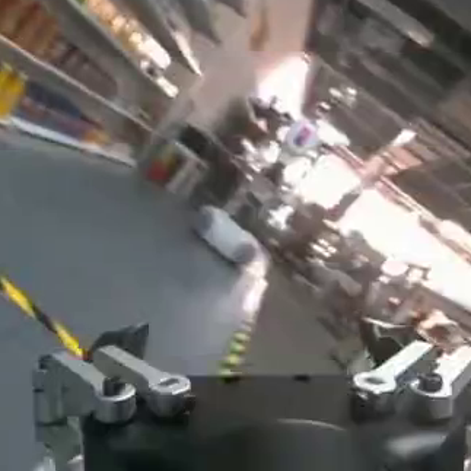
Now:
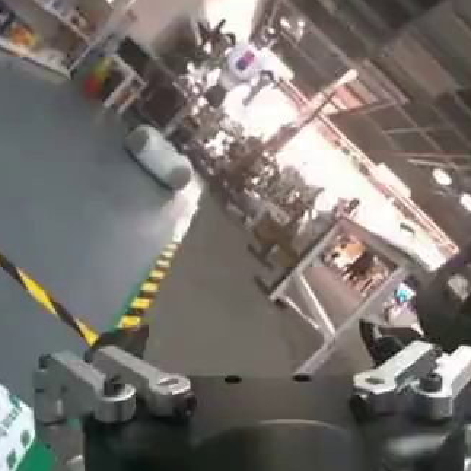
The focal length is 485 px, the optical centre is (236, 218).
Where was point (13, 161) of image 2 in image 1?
[94, 256]
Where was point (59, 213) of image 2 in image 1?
[138, 304]
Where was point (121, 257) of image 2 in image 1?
[199, 343]
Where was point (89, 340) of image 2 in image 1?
hidden
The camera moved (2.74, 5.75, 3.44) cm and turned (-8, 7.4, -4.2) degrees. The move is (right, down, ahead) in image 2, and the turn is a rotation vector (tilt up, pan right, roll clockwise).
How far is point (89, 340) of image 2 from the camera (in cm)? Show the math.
In image 1: hidden, so can't triangulate
Estimated depth ≈ 124.4 cm
